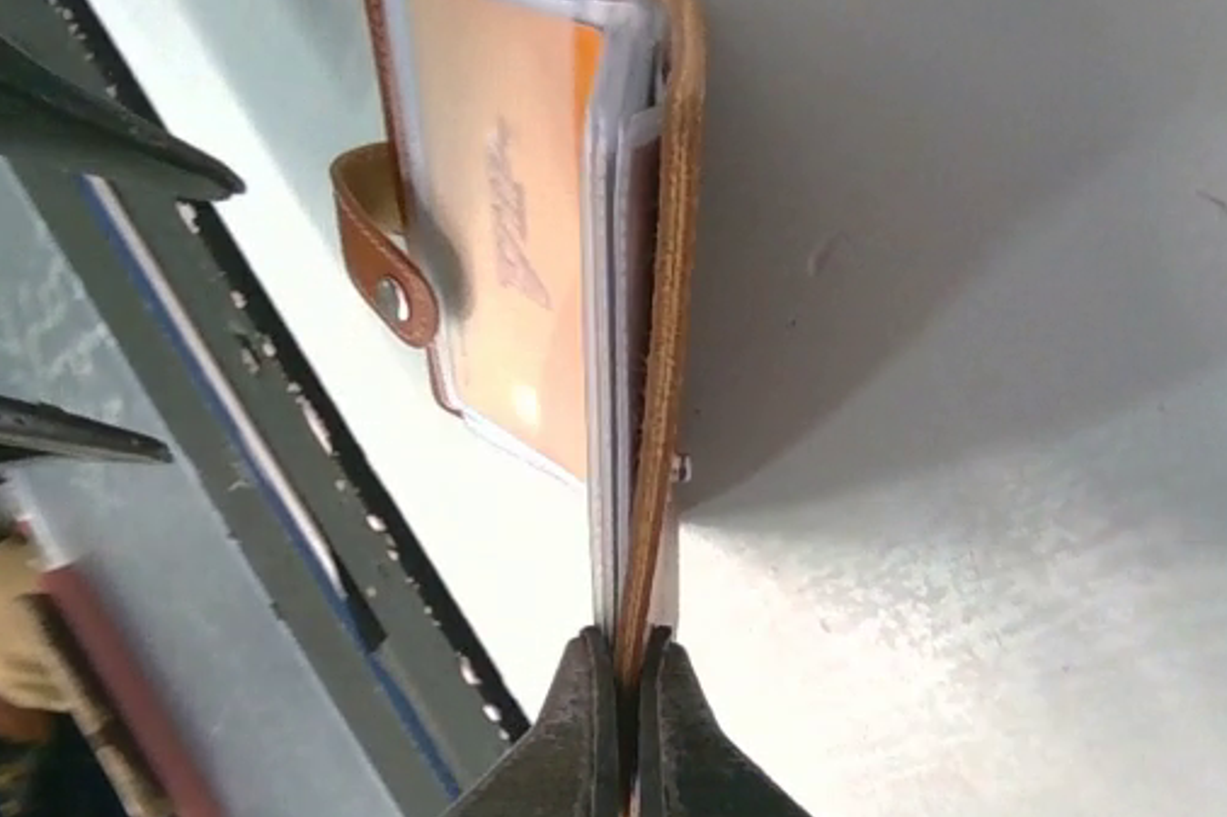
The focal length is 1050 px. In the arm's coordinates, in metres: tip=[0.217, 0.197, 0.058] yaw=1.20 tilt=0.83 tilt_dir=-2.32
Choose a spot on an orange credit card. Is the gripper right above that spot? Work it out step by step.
Orange credit card: at (500, 78)
Going straight down, the gripper lands at: (842, 520)
Offset right in the image ≈ -0.067 m
Offset up in the image ≈ 0.063 m
Image right, in the arm's axes = (cos(yaw), sin(yaw)) = (cos(1.20), sin(1.20)) = (0.362, 0.932)
Image up, in the arm's axes = (-sin(yaw), cos(yaw)) = (-0.932, 0.362)
Move = offset right × image right + offset up × image up = -0.067 × (0.362, 0.932) + 0.063 × (-0.932, 0.362) = (-0.083, -0.040) m
Target = tip + move = (0.217, 0.197) + (-0.083, -0.040) = (0.134, 0.157) m
Length of the move = √((-0.083)² + (-0.040)²) = 0.092 m
Lined up (within 0.02 m)? 0.092 ≥ 0.02, so no
